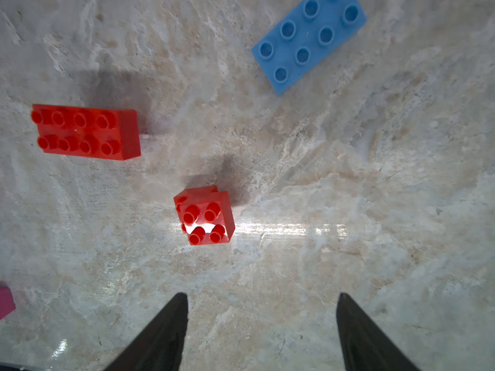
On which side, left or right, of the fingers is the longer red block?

Left.

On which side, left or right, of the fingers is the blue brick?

Right.

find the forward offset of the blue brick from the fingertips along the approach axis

8.8 centimeters.

